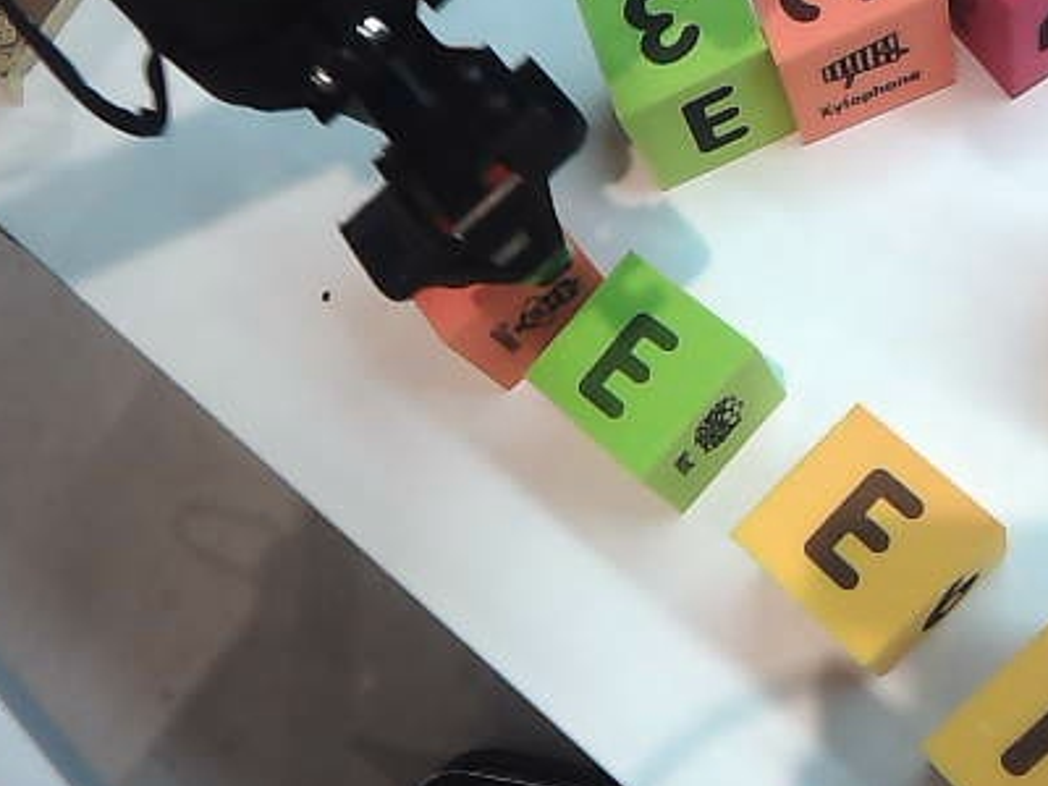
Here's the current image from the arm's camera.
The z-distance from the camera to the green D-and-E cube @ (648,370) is 13.4 inches.
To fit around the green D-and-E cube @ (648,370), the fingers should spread 2.5 inches.
